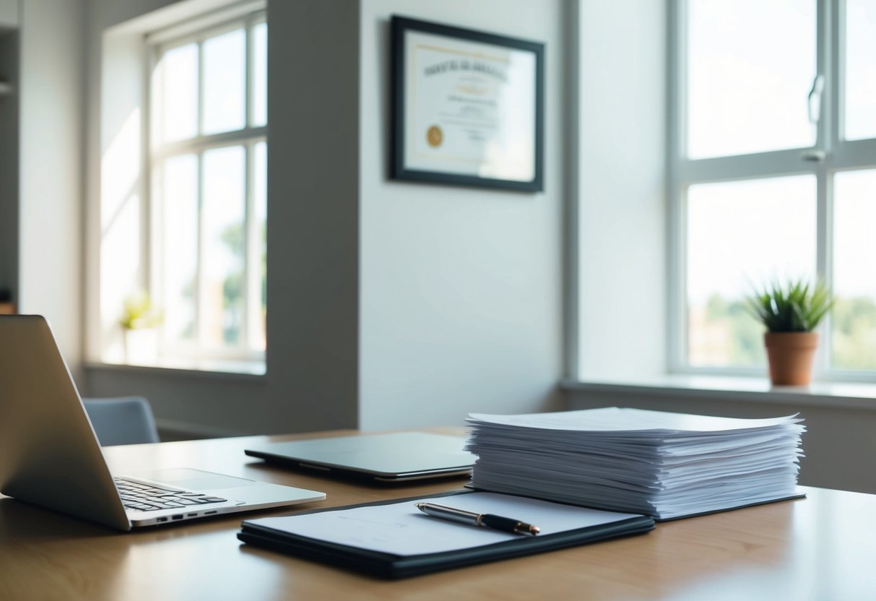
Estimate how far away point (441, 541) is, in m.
0.76
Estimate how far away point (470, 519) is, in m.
0.81
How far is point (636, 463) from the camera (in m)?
0.96
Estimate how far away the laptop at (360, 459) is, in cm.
127.8
